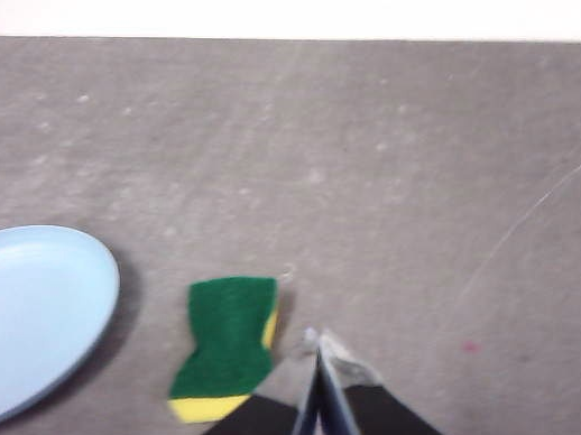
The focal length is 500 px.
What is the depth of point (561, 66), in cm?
66.9
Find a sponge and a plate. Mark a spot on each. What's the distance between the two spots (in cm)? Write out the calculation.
Sponge: pixel (226, 340), depth ≈ 34.6 cm
Plate: pixel (18, 312), depth ≈ 41.5 cm
Difference across the image ≈ 18.2 cm
Depth difference = 41.5 - 34.6 = 6.9 cm
Distance = sqrt(difference across the image^2 + depth difference^2) = sqrt(18.2^2 + 6.9^2) = 19.5 cm
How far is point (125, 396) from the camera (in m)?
0.360
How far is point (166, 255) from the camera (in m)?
0.458
